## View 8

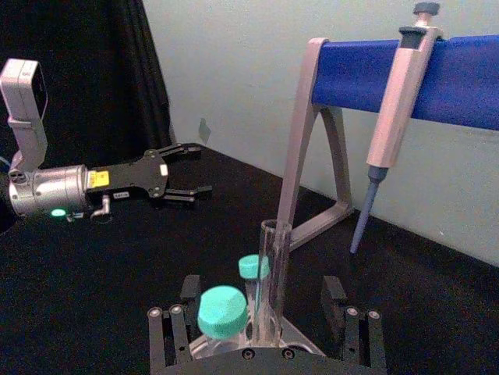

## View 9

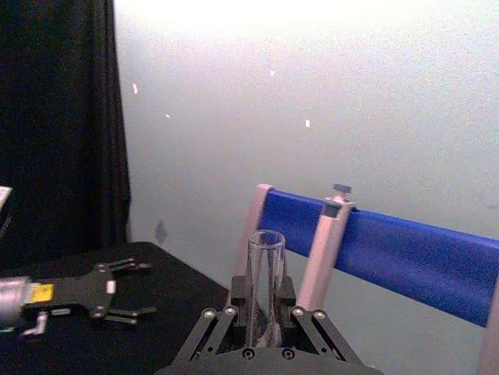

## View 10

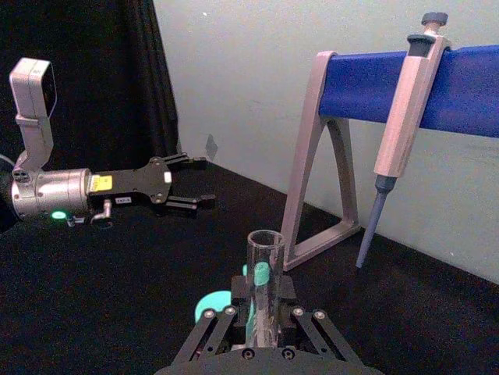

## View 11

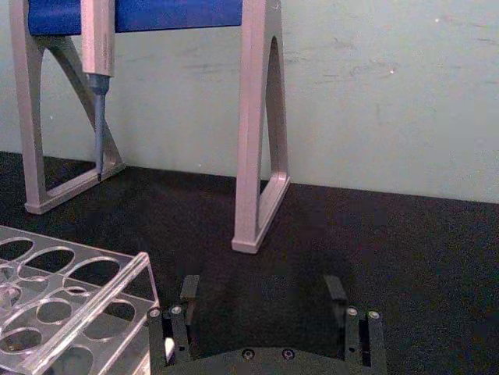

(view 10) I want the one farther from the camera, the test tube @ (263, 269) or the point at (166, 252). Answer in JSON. {"result": "point at (166, 252)"}
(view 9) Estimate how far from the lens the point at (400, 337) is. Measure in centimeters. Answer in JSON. {"result_cm": 41.4}
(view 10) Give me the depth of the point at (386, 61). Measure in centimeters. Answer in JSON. {"result_cm": 29.8}
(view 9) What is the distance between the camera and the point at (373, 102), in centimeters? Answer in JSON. {"result_cm": 40.8}
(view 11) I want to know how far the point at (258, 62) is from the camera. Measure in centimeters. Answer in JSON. {"result_cm": 26.1}
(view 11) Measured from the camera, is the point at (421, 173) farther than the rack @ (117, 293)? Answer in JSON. {"result": true}
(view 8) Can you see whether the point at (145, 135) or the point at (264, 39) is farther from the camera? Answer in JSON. {"result": "point at (145, 135)"}
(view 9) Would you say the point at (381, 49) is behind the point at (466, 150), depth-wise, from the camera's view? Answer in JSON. {"result": true}
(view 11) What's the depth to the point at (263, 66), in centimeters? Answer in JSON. {"result_cm": 26.3}
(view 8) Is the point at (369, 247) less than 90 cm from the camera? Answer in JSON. {"result": true}
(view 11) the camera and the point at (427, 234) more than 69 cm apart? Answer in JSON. {"result": false}
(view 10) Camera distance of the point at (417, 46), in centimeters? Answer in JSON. {"result_cm": 24.4}
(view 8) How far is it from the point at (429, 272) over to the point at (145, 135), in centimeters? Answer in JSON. {"result_cm": 87.4}
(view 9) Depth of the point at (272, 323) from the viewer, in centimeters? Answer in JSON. {"result_cm": 14.1}
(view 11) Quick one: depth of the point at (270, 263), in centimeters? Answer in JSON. {"result_cm": 28.8}
